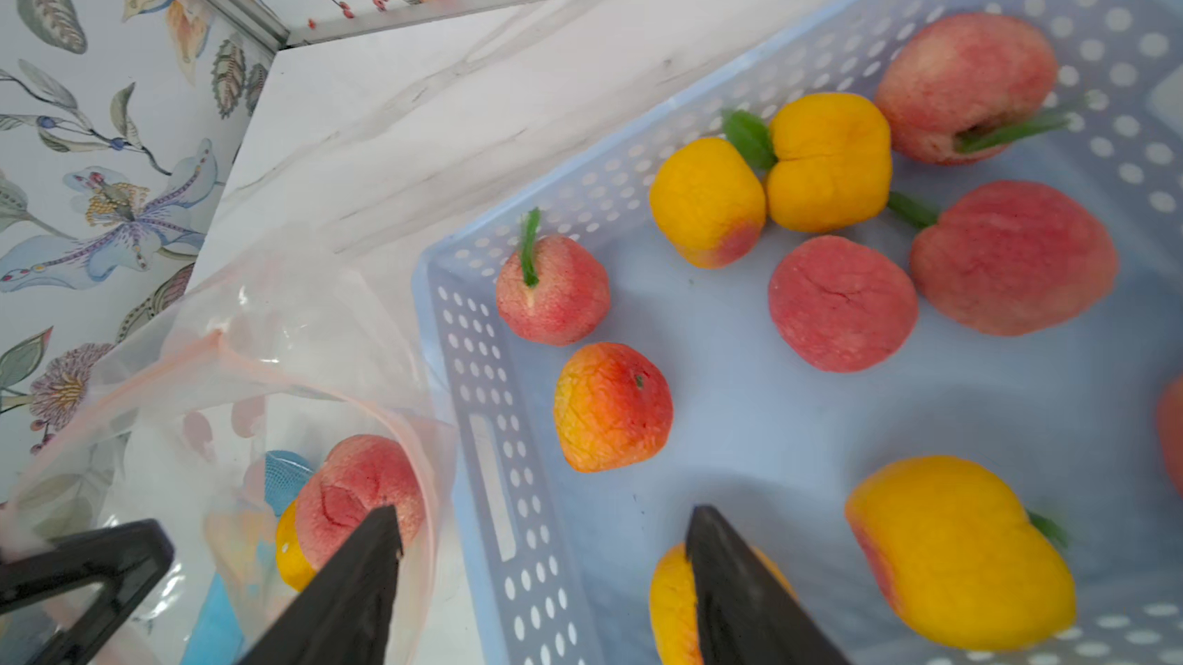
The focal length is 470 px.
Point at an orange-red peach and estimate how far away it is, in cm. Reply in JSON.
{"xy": [610, 408], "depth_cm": 23.2}
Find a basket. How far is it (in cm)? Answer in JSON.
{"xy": [450, 376], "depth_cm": 25.2}
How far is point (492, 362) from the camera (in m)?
0.298
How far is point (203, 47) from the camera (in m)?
0.573
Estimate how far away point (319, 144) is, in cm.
50.1
